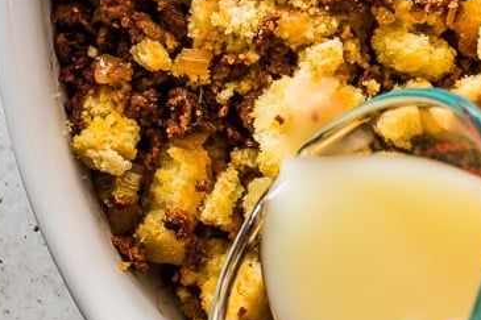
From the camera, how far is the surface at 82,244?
Around 59.5 centimetres.
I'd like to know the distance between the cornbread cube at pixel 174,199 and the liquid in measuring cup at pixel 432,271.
Around 8.7 centimetres.
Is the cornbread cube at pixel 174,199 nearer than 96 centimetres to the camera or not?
Yes.
